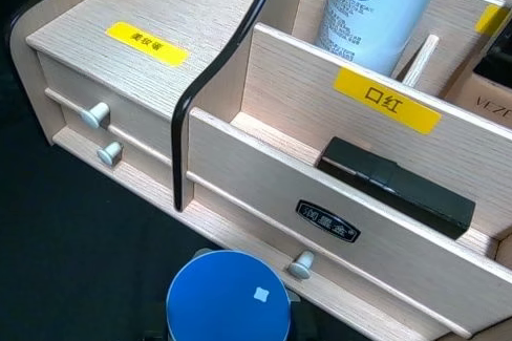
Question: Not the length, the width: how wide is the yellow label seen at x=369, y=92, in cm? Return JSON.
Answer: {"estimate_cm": 1.3}

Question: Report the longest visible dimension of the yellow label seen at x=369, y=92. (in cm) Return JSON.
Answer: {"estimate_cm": 4.9}

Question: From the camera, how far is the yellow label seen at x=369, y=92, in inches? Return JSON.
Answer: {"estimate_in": 7.7}

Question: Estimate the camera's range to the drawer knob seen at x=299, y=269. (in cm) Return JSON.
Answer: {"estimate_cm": 22.0}

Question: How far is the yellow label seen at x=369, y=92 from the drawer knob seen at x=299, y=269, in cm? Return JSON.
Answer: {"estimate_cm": 9.6}

